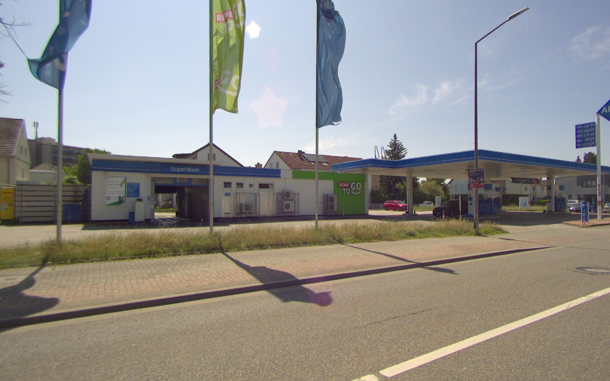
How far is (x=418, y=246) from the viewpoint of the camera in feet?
33.7

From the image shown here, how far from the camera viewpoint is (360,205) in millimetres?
32127

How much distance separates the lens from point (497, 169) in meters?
34.6

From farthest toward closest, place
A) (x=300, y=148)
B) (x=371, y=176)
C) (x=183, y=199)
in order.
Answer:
(x=371, y=176) → (x=300, y=148) → (x=183, y=199)

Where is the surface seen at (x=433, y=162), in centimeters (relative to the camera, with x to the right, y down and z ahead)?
(1085, -227, 2830)

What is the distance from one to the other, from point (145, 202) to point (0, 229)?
7823mm

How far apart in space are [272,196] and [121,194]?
10.8 meters

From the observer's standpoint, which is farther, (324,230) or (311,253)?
(324,230)

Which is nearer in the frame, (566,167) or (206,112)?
(206,112)

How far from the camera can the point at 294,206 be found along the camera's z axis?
28540 mm

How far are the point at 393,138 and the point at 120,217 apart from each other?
64.1m

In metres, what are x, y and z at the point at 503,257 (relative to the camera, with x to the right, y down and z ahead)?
(5.31, 1.71, 8.95)

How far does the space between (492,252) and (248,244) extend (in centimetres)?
725

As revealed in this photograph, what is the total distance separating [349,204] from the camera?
103ft

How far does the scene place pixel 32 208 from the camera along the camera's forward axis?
21.0 meters

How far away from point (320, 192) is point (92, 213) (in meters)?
17.2

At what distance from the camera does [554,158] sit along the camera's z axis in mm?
30421

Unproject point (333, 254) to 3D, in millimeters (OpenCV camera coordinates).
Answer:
(741, 1619, 8861)

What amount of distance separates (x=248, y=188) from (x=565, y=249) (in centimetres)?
2051

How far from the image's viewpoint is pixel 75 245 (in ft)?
27.9

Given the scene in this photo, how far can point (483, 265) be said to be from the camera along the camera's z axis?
7597mm

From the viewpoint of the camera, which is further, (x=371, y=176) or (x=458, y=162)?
(x=371, y=176)

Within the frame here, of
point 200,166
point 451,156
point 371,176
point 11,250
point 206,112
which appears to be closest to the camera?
point 11,250
